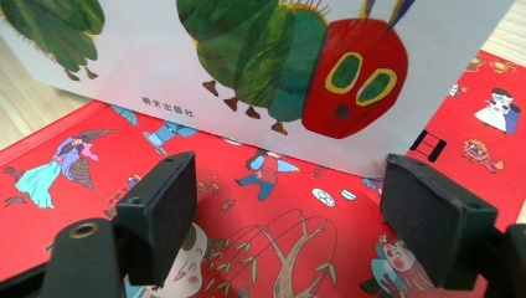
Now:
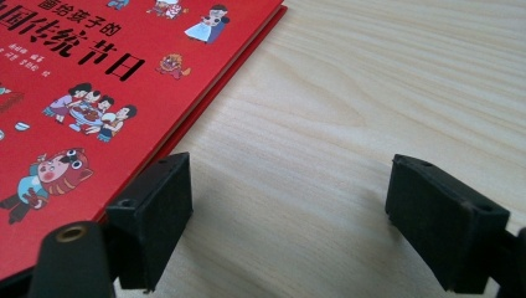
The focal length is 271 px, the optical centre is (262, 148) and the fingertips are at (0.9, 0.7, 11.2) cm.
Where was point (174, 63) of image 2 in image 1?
[480, 152]
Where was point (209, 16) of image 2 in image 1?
[494, 101]
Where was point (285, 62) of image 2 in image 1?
out of view
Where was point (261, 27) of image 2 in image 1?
out of view
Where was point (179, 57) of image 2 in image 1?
[482, 145]
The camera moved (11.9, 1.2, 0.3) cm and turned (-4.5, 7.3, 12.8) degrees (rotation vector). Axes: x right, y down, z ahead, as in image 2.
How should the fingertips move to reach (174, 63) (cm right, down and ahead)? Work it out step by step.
In image 1: (480, 152)
Lens distortion: small
Corrected for the turn = (480, 152) rotated by (4.5, -7.3, -12.8) degrees = (424, 90)
Parallax in x = 424 − 174 = 250 px
Pixels from centre = 424 − 262 = 162 px
Depth = (focal length × move right − pixels from centre × move ahead) ÷ parallax = (271 × 11.9 − 162 × 0.3) ÷ 250 = (3224.9 − 48.6) ÷ 250 = 3176.3 ÷ 250 = 12.7 cm
Right of the camera = (x − centre x) × depth ÷ focal length = (174 − 262) × 12.7 ÷ 271 = -4.1 cm
Down from the camera = (y − centre y) × depth ÷ focal length = (63 − 148) × 12.7 ÷ 271 = -4.0 cm
Offset = (right, down, depth) − fingertips = (-4.1, -4.0, 12.7) − (0.9, 0.7, 11.2) = (-5.0, -4.7, 1.5) cm
Would the fingertips close on that exact spot? no
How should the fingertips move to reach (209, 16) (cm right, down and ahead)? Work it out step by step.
In image 1: (494, 101)
Lens distortion: small
Corrected for the turn = (494, 101) rotated by (4.5, -7.3, -12.8) degrees = (428, 41)
Parallax in x = 428 − 209 = 219 px
Pixels from centre = 428 − 262 = 166 px
Depth = (focal length × move right − pixels from centre × move ahead) ÷ parallax = (271 × 11.9 − 166 × 0.3) ÷ 219 = (3224.9 − 49.8) ÷ 219 = 3175.1 ÷ 219 = 14.5 cm
Right of the camera = (x − centre x) × depth ÷ focal length = (209 − 262) × 14.5 ÷ 271 = -2.8 cm
Down from the camera = (y − centre y) × depth ÷ focal length = (16 − 148) × 14.5 ÷ 271 = -7.1 cm
Offset = (right, down, depth) − fingertips = (-2.8, -7.1, 14.5) − (0.9, 0.7, 11.2) = (-3.7, -7.8, 3.3) cm
Would the fingertips close on that exact spot? no
